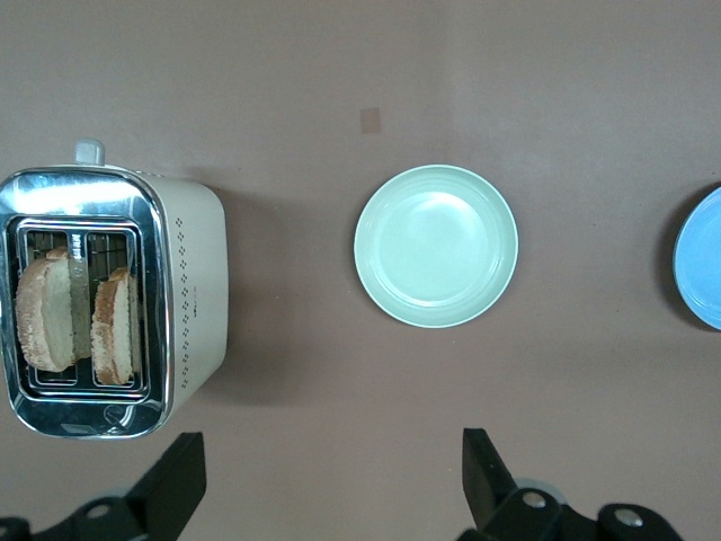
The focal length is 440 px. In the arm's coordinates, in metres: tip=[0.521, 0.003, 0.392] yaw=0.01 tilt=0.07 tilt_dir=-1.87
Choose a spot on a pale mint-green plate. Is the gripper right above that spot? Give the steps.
Pale mint-green plate: pixel (436, 236)
Where the gripper would land: (362, 279)
Error right in the picture ~ 0.093 m
Error up in the picture ~ 0.050 m
Picture right, in the arm's axes = (cos(yaw), sin(yaw)) = (cos(0.01), sin(0.01)) = (1.000, 0.010)
Picture up, in the arm's axes = (-sin(yaw), cos(yaw)) = (-0.010, 1.000)
Move = error right * picture right + error up * picture up = 0.093 * (1.000, 0.010) + 0.050 * (-0.010, 1.000) = (0.092, 0.051) m
New position = tip + move = (0.521, 0.003) + (0.092, 0.051) = (0.613, 0.054) m
Length of the move = sqrt(0.092**2 + 0.051**2) = 0.105 m
Lined up (within 0.02 m)? 0.105 >= 0.02, so no
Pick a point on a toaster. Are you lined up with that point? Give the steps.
Toaster: pixel (156, 225)
Where the gripper would land: (362, 279)
Error right in the picture ~ -0.172 m
Error up in the picture ~ 0.075 m
Picture right, in the arm's axes = (cos(yaw), sin(yaw)) = (cos(0.01), sin(0.01)) = (1.000, 0.010)
Picture up, in the arm's axes = (-sin(yaw), cos(yaw)) = (-0.010, 1.000)
Move = error right * picture right + error up * picture up = -0.172 * (1.000, 0.010) + 0.075 * (-0.010, 1.000) = (-0.173, 0.073) m
New position = tip + move = (0.521, 0.003) + (-0.173, 0.073) = (0.348, 0.076) m
Length of the move = sqrt((-0.173)**2 + 0.073**2) = 0.188 m
Lined up (within 0.02 m)? 0.188 >= 0.02, so no
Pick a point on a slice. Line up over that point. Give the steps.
Slice: pixel (43, 318)
Where the gripper would land: (362, 279)
Error right in the picture ~ -0.248 m
Error up in the picture ~ 0.004 m
Picture right, in the arm's axes = (cos(yaw), sin(yaw)) = (cos(0.01), sin(0.01)) = (1.000, 0.010)
Picture up, in the arm's axes = (-sin(yaw), cos(yaw)) = (-0.010, 1.000)
Move = error right * picture right + error up * picture up = -0.248 * (1.000, 0.010) + 0.004 * (-0.010, 1.000) = (-0.248, 0.002) m
New position = tip + move = (0.521, 0.003) + (-0.248, 0.002) = (0.273, 0.005) m
Length of the move = sqrt((-0.248)**2 + 0.002**2) = 0.248 m
Lined up before the move (within 0.02 m)? 0.248 >= 0.02, so no
